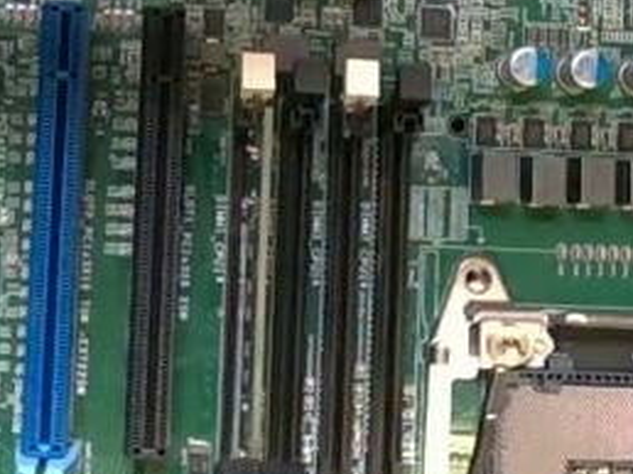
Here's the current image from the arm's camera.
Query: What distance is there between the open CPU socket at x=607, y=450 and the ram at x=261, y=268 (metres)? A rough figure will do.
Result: I'd say 0.08 m.
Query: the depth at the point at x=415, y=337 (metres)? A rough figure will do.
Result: Roughly 0.21 m from the viewpoint.
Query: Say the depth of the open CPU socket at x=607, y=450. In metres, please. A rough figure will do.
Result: It's 0.22 m away.
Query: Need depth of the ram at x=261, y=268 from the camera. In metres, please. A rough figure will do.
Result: Estimated at 0.20 m.
